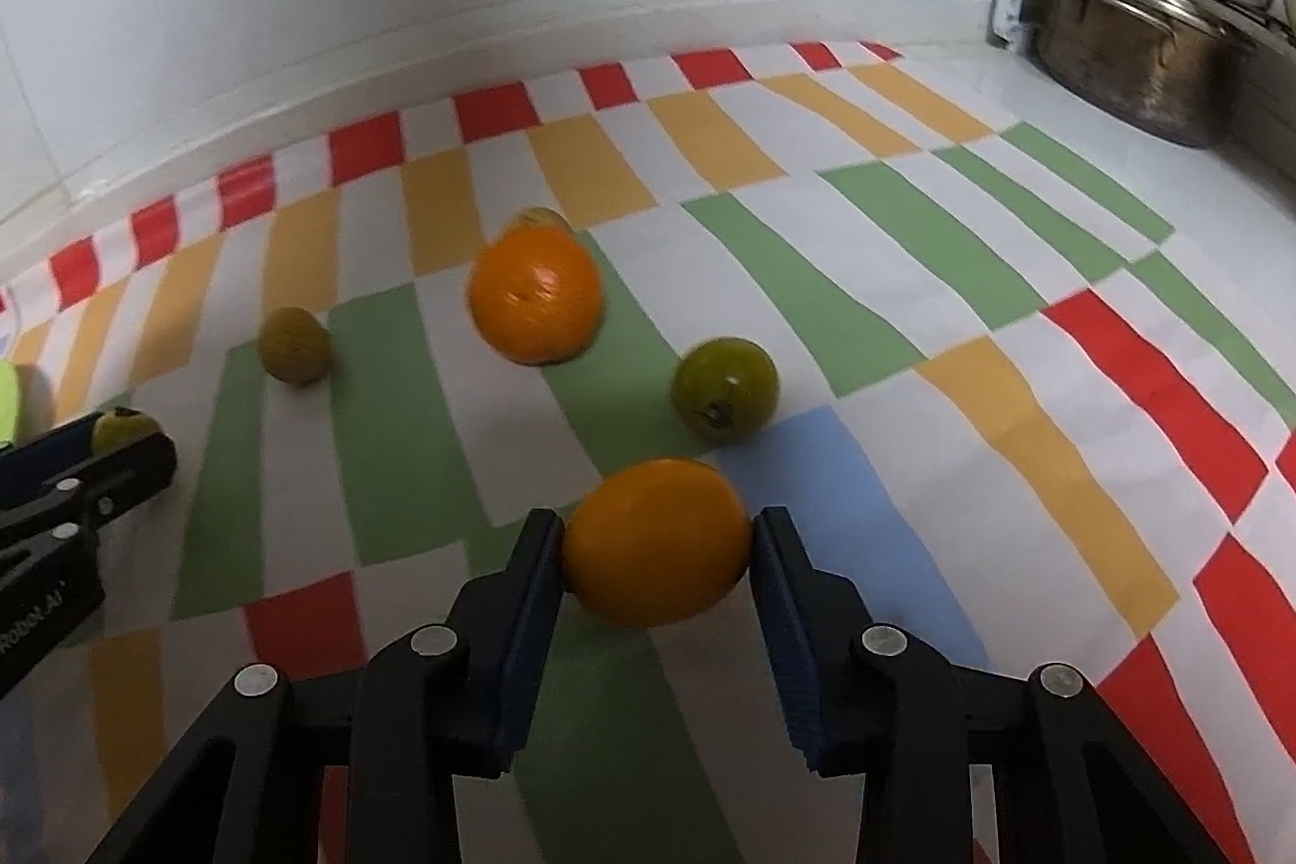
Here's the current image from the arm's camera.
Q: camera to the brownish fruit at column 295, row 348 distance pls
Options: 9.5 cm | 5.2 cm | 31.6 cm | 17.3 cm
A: 17.3 cm
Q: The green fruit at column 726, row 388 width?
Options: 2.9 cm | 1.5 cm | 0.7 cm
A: 2.9 cm
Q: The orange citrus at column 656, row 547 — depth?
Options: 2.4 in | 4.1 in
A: 4.1 in
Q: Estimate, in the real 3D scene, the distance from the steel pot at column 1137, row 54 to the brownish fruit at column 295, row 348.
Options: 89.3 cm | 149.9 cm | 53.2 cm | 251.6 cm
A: 53.2 cm
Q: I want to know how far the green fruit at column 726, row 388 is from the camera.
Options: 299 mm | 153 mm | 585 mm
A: 153 mm
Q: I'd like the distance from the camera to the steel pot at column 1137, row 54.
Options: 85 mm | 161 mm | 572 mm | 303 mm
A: 303 mm
